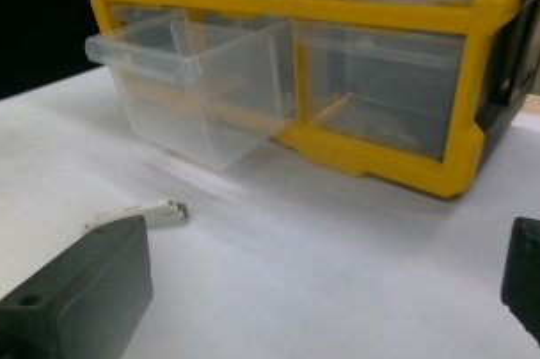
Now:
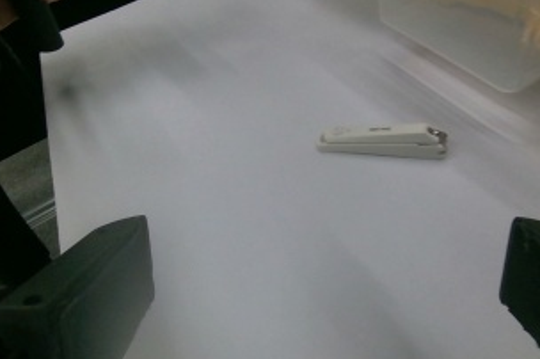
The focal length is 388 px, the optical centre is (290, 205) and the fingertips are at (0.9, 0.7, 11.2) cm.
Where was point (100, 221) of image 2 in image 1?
out of view
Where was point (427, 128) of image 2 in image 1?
[167, 201]
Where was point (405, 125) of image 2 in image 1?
[151, 202]
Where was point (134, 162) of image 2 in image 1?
out of view
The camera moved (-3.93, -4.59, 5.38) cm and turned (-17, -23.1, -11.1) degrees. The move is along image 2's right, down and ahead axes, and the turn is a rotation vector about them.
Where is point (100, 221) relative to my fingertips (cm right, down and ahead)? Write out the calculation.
In image 1: out of view, so can't triangulate
Estimated depth ≈ 23.1 cm
Right of the camera = (x - centre x) · depth / focal length = (100 - 290) · 23.1 / 388 = -11.3 cm
Down from the camera = (y - centre y) · depth / focal length = (221 - 205) · 23.1 / 388 = 1.0 cm
Offset = (right, down, depth) - fingertips = (-11.3, 1.0, 23.1) - (0.9, 0.7, 11.2) = (-12.2, 0.3, 11.9) cm
Between the fingers? no
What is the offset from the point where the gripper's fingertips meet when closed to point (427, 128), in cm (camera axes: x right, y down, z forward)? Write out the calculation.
In image 1: (167, 201)
Lens distortion: small
Corrected for the turn = (167, 201) rotated by (17, 23.1, 11.1) degrees = (340, 75)
Shift in x = 340 - 427 = -87 px
Pixels from centre = 340 - 290 = 50 px
Depth = (focal length · move right - pixels from centre · move ahead) / shift = (388 · (-3.93) - 50 · 5.38) / (-87) = (-1524.84 - 269) / (-87) = -1793.84 / (-87) = 20.6 cm
Right of the camera = (x - centre x) · depth / focal length = (427 - 290) · 20.6 / 388 = 7.3 cm
Down from the camera = (y - centre y) · depth / focal length = (128 - 205) · 20.6 / 388 = -4.1 cm
Offset = (right, down, depth) - fingertips = (7.3, -4.1, 20.6) - (0.9, 0.7, 11.2) = (6.4, -4.8, 9.4) cm
Between the fingers? no
